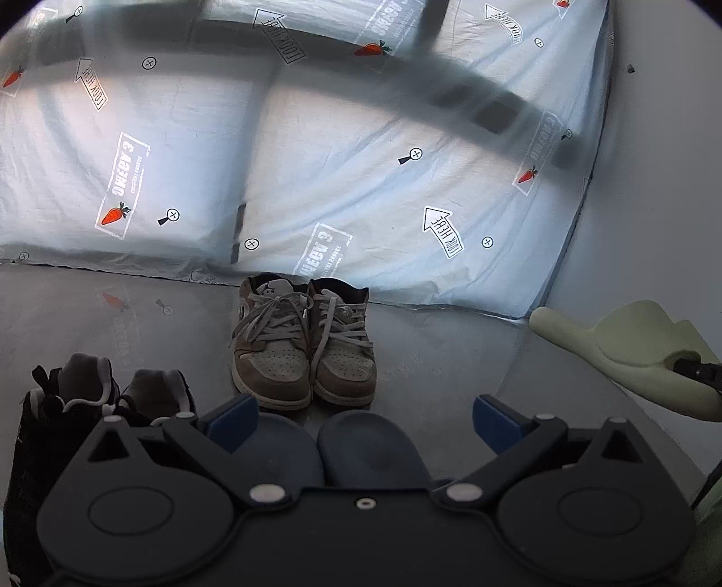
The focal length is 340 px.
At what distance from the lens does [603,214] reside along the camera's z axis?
757mm

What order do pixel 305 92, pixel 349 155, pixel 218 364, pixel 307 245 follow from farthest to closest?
pixel 307 245
pixel 349 155
pixel 305 92
pixel 218 364

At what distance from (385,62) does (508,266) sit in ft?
1.947

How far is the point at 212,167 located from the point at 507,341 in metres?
0.746

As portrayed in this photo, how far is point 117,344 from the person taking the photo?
1.216 feet

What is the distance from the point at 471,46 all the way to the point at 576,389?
0.786m

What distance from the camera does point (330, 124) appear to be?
56.7 centimetres

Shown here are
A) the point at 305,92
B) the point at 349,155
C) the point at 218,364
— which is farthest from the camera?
the point at 349,155

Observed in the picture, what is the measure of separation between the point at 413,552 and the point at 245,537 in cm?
2.9

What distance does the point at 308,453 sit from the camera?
0.287m

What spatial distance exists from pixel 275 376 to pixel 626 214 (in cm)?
92.9

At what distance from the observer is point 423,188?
26.88 inches

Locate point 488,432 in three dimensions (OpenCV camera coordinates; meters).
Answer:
(0.048, 0.047, 0.122)

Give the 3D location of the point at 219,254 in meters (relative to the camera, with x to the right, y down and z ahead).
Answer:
(-0.308, -0.125, 0.646)

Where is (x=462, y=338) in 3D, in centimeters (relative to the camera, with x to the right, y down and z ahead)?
(20.1, 5.0, 69.5)

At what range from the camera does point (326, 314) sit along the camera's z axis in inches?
17.56

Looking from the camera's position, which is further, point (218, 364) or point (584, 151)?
point (584, 151)

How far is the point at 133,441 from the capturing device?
0.069 metres

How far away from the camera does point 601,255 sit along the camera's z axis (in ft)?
2.515

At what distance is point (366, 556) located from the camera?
4.4cm

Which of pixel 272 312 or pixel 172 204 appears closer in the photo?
pixel 272 312

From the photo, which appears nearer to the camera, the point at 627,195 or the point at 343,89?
the point at 343,89

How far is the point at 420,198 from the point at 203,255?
0.479 metres
